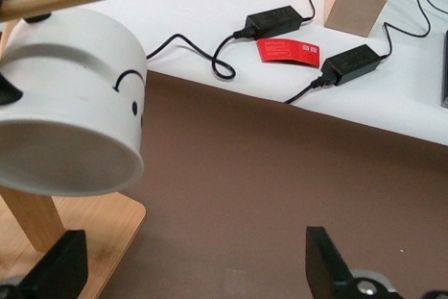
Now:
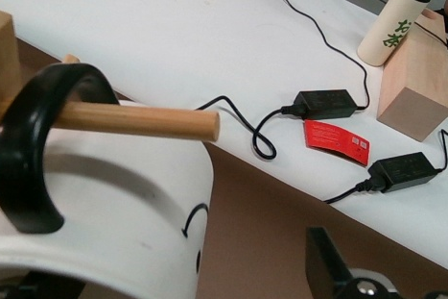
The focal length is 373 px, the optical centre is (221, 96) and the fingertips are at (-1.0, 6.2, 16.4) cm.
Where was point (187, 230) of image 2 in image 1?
[118, 87]
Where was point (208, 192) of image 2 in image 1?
[140, 64]
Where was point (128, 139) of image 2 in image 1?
[62, 25]
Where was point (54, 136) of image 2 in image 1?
[10, 39]
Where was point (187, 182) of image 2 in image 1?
[114, 49]
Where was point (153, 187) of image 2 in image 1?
[86, 55]
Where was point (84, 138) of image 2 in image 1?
[32, 33]
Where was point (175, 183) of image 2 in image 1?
[103, 50]
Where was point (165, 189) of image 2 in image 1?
[95, 55]
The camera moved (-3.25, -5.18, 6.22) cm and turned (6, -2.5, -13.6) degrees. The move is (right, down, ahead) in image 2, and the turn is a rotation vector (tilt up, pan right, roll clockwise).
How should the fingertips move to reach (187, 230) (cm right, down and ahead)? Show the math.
Match in image 1: (118, 87)
Lens distortion: small
Without the rotation = (118, 87) rotated by (-6, 2.5, 13.6) degrees = (136, 104)
Parallax in y = 104 − 230 = -126 px
Pixels from centre = 104 − 96 = 8 px
Depth = (focal length × move down − pixels from centre × move ahead) ÷ parallax = (373 × (-5.18) − 8 × 6.22) ÷ (-126) = (-1932.14 − 49.76) ÷ (-126) = -1981.9 ÷ (-126) = 15.7 cm
Right of the camera = (x − centre x) × depth ÷ focal length = (187 − 221) × 15.7 ÷ 373 = -1.4 cm
Down from the camera = (y − centre y) × depth ÷ focal length = (230 − 96) × 15.7 ÷ 373 = 5.6 cm
From the fingertips = (right, down, depth) − fingertips = (-1.4, 5.6, 15.7) − (-1.0, 6.2, 16.4) = (-0.4, -0.6, -0.7) cm
Between the fingers? yes
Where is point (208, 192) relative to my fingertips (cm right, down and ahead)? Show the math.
Match in image 1: (140, 64)
Lens distortion: small
Without the rotation = (140, 64) rotated by (-6, 2.5, 13.6) degrees = (162, 87)
Parallax in y = 87 − 192 = -105 px
Pixels from centre = 87 − 96 = -9 px
Depth = (focal length × move down − pixels from centre × move ahead) ÷ parallax = (373 × (-5.18) − (-9) × 6.22) ÷ (-105) = (-1932.14 − (-55.98)) ÷ (-105) = -1876.16 ÷ (-105) = 17.9 cm
Right of the camera = (x − centre x) × depth ÷ focal length = (208 − 221) × 17.9 ÷ 373 = -0.6 cm
Down from the camera = (y − centre y) × depth ÷ focal length = (192 − 96) × 17.9 ÷ 373 = 4.6 cm
From the fingertips = (right, down, depth) − fingertips = (-0.6, 4.6, 17.9) − (-1.0, 6.2, 16.4) = (0.4, -1.6, 1.5) cm
Between the fingers? no
